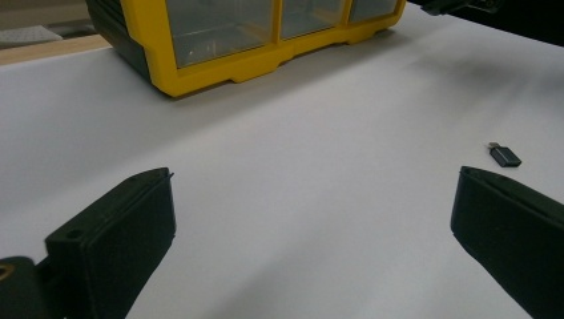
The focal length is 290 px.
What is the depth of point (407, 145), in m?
0.24
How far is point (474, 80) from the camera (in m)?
0.35
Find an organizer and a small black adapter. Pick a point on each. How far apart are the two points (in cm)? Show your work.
Organizer: at (266, 40), depth ≈ 30.1 cm
Small black adapter: at (506, 156), depth ≈ 23.2 cm
Gap in the image plane ≈ 23.2 cm
Depth gap = 30.1 - 23.2 = 6.9 cm
Total distance = √(gap in the image plane² + depth gap²) = √(23.2² + 6.9²) = 24.2 cm
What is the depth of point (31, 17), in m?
1.07
